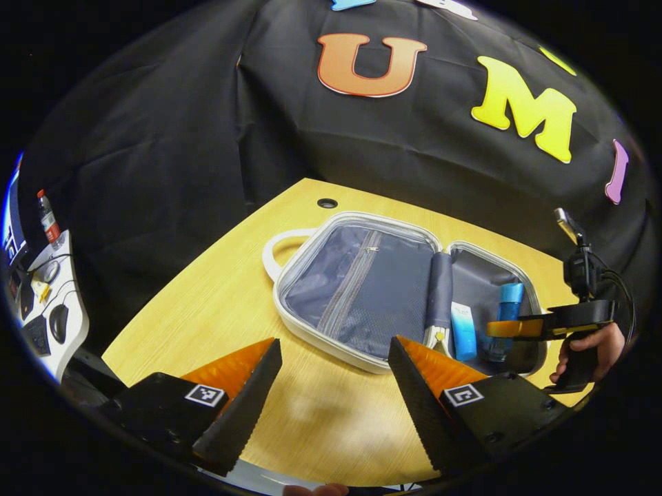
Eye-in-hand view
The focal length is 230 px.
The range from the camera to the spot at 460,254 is 362 mm.
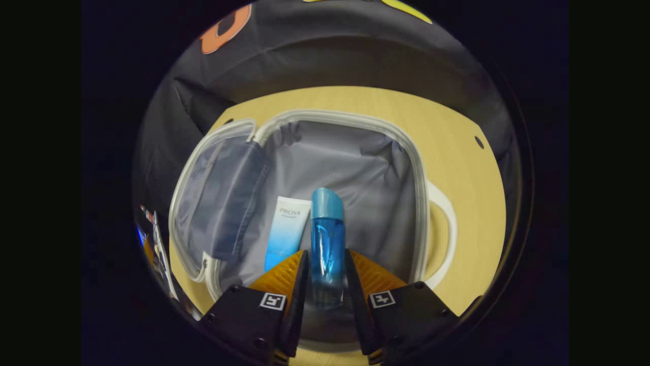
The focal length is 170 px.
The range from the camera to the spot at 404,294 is 69 mm.
